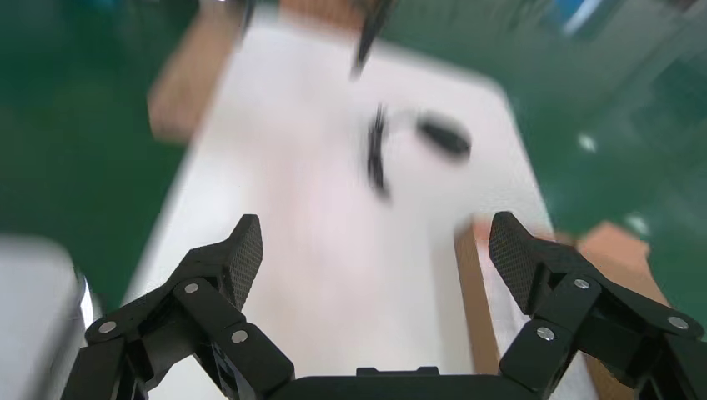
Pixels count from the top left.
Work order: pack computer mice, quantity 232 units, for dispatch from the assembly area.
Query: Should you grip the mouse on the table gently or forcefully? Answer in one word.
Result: Gently
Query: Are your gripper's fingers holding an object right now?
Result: No, there is nothing between your gripper's fingers.
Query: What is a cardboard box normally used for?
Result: It is normally used for storing or shipping things.
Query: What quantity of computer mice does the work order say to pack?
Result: The work order says to pack 232 units.
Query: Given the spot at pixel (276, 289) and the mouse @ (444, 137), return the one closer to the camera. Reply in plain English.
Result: The nearer one is the spot at pixel (276, 289).
